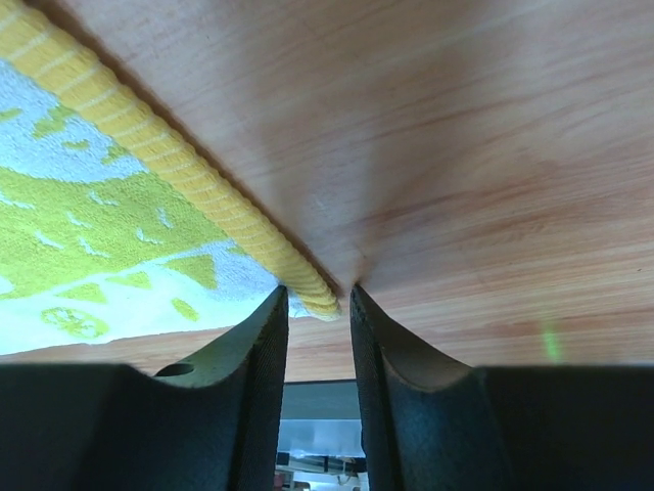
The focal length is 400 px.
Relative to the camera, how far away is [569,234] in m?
0.108

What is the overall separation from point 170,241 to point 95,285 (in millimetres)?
52

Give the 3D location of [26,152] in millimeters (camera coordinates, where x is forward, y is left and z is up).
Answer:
(91, 69, 21)

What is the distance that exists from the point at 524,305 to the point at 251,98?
126 mm

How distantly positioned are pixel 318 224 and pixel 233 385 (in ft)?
0.190

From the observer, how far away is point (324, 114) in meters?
0.080

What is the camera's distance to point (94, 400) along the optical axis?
33 mm

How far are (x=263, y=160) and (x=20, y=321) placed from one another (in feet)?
0.567

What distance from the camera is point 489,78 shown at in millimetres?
70

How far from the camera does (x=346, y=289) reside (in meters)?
0.149

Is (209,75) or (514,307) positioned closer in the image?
(209,75)

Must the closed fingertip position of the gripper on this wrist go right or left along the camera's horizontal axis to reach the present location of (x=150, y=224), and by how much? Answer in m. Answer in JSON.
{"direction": "left", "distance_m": 0.048}

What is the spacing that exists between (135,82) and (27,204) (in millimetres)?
58

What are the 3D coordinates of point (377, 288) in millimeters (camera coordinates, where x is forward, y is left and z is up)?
(146, -20, -17)

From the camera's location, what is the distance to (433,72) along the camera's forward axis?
7.0cm

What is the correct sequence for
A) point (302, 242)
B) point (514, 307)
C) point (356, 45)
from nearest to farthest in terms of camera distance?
1. point (356, 45)
2. point (302, 242)
3. point (514, 307)

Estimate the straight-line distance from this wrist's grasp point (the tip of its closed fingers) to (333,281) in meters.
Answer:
0.010

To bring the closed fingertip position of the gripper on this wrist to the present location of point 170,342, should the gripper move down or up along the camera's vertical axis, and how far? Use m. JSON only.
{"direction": "down", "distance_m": 0.036}

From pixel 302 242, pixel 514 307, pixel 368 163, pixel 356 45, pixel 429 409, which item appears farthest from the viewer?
pixel 514 307

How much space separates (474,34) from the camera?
0.209 feet

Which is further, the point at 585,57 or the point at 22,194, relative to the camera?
the point at 22,194

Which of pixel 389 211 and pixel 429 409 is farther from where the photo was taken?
pixel 389 211

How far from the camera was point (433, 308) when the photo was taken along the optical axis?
15.7 centimetres

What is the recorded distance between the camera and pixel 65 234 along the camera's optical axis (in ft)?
0.391

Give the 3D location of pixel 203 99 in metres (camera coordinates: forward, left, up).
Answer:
(0.079, 0.024, 0.029)

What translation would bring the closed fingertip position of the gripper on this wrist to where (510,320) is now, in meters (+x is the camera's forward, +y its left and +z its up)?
(0.013, -0.078, -0.011)

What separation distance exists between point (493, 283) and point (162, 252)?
111 mm
